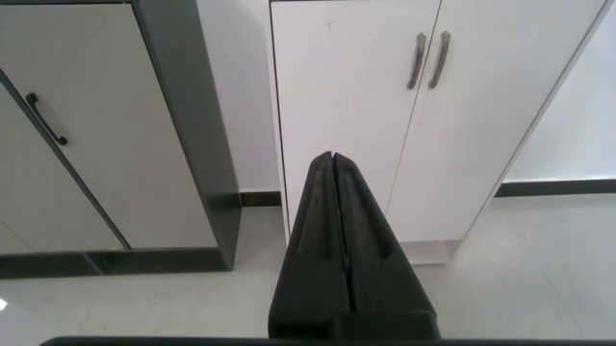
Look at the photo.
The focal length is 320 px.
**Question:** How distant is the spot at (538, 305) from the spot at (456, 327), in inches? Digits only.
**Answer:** 11.6

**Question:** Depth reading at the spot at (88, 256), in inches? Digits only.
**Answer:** 40.8

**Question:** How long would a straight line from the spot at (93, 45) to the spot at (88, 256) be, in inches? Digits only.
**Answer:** 30.7

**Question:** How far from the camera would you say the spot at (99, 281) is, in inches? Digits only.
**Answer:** 43.5

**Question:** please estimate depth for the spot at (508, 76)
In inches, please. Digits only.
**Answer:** 24.1

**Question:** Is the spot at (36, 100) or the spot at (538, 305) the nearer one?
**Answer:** spot at (36, 100)

